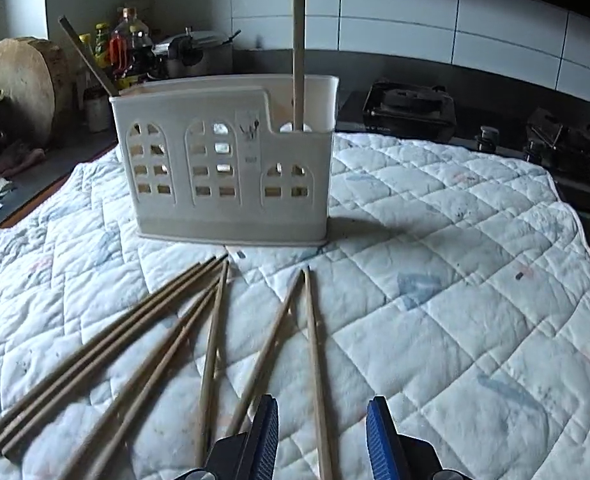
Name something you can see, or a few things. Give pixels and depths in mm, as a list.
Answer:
- white holder (230, 162): 316 mm
- quilted mat (479, 322): 268 mm

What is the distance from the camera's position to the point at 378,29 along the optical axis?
1002 mm

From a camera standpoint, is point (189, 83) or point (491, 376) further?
point (189, 83)

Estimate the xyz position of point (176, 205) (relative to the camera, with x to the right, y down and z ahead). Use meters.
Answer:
(-0.107, -0.034, 0.347)

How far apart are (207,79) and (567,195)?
2.051ft

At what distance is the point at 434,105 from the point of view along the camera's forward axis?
81.0cm

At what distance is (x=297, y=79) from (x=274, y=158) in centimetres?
7.5

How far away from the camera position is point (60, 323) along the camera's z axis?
27.3 centimetres

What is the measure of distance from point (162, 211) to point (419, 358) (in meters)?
0.257

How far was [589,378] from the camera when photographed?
0.214 meters

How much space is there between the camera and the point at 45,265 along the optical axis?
0.344 metres

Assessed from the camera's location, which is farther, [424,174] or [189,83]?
[424,174]

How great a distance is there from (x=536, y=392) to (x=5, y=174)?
2.996 ft

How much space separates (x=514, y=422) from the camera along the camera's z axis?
193 millimetres

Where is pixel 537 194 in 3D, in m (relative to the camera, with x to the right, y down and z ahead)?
(0.329, -0.075, 0.466)

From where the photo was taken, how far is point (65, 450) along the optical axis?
0.180 metres

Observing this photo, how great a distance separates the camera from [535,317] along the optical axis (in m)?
0.271

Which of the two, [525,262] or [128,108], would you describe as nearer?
[128,108]
